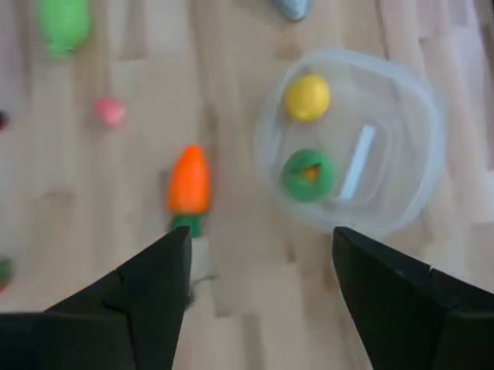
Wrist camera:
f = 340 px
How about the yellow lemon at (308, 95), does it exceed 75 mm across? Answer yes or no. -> no
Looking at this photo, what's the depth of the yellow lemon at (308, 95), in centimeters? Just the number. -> 32.2
